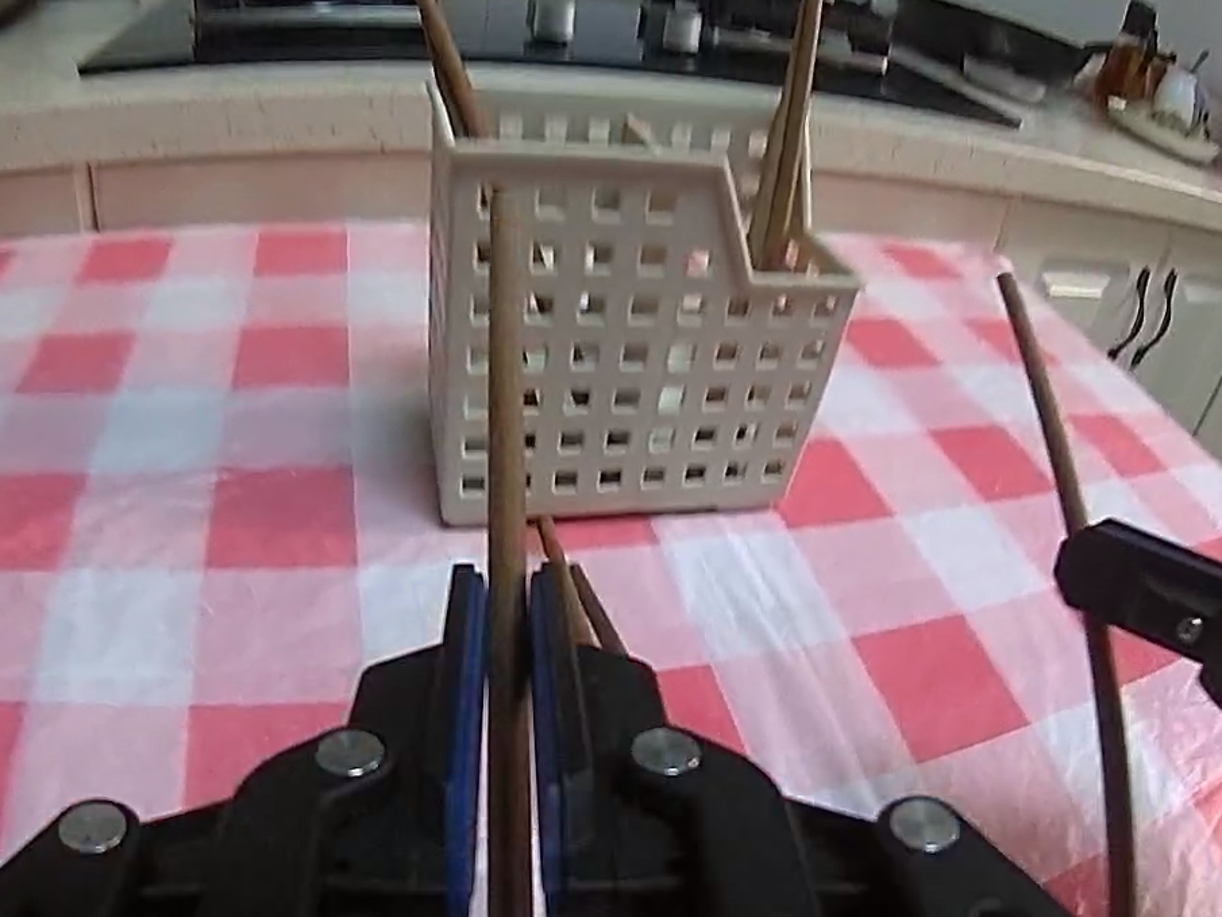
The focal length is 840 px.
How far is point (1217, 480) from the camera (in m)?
0.369
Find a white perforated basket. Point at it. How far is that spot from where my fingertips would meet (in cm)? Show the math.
Where the fingertips would meet: at (507, 605), depth ≈ 13.1 cm
White perforated basket: at (681, 368), depth ≈ 27.8 cm
Forward = object depth − fingertip depth = 27.8 − 13.1 = 14.7 cm
Right of the fingertips ≈ 5.8 cm
Down from the fingertips ≈ -4.2 cm
Total distance = √(forward² + right² + down²) = √(14.7² + 5.8² + (-4.2)²) = 16.4 cm
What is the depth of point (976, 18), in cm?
90.3
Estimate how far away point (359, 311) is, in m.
0.437
